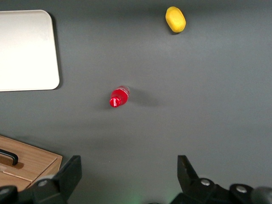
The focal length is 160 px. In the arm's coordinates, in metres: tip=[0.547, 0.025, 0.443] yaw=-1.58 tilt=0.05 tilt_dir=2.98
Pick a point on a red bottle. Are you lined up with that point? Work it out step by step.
Red bottle: pixel (119, 97)
Spot straight below the gripper: (136, 95)
Gap right in the image ≈ -0.044 m
Gap up in the image ≈ 0.018 m
Image right, in the arm's axes = (cos(yaw), sin(yaw)) = (cos(-1.58), sin(-1.58)) = (-0.009, -1.000)
Image up, in the arm's axes = (-sin(yaw), cos(yaw)) = (1.000, -0.009)
Move = gap right × image right + gap up × image up = -0.044 × (-0.009, -1.000) + 0.018 × (1.000, -0.009) = (0.018, 0.044) m
New position = tip + move = (0.547, 0.025) + (0.018, 0.044) = (0.565, 0.069) m
Length of the move = √(0.018² + 0.044²) = 0.048 m
Lined up (within 0.02 m)? 0.048 ≥ 0.02, so no
